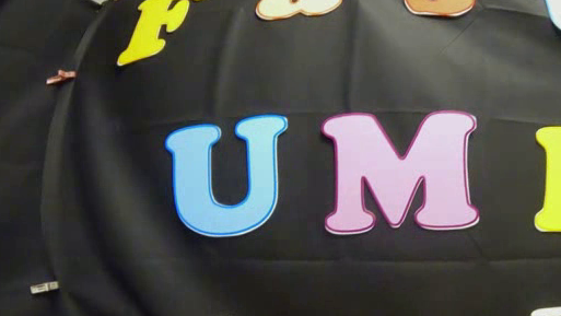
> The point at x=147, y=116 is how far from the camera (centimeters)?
103.4
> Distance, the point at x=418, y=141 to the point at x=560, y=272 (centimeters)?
54.5
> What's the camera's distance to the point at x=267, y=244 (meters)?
0.873
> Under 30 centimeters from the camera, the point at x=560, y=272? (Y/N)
N
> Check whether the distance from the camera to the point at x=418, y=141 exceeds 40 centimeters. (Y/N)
Y
